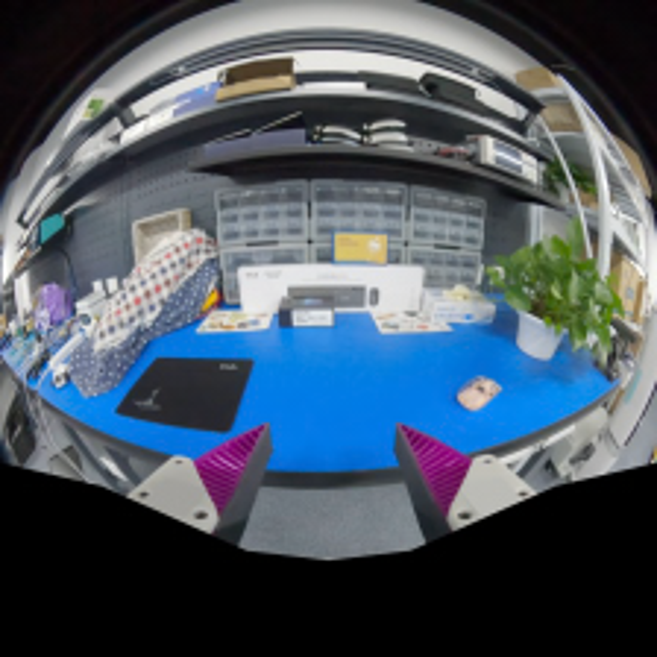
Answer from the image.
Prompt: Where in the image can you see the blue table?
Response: (353,382)

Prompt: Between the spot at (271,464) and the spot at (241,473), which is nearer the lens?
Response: spot at (241,473)

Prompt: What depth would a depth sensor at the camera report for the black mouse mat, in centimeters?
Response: 41.9

